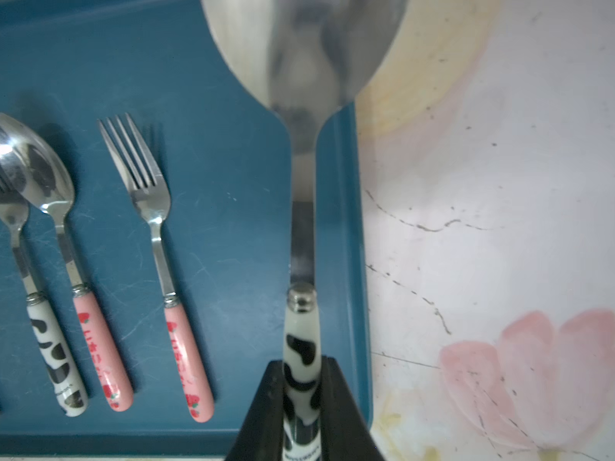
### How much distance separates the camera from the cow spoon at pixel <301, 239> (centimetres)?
7.7 cm

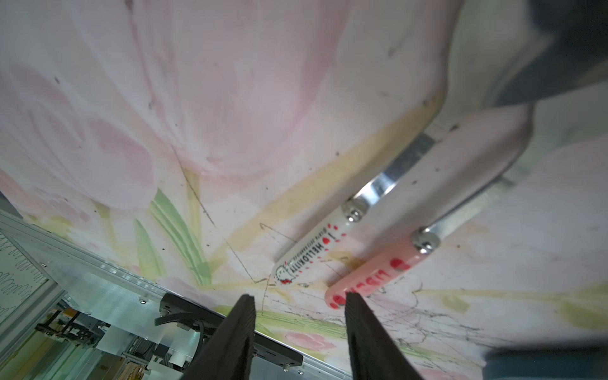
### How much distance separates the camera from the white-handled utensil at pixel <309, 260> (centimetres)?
10.5 cm

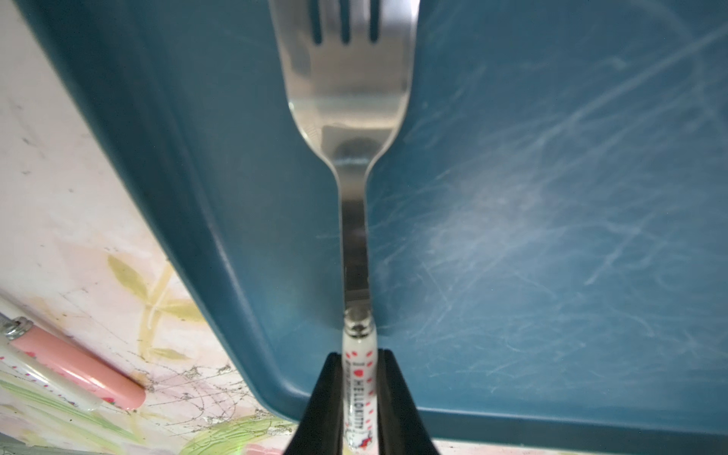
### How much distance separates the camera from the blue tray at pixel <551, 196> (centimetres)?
6.2 cm

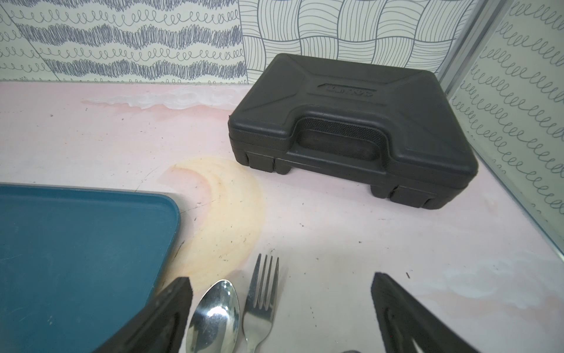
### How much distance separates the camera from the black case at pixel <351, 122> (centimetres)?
20.9 cm

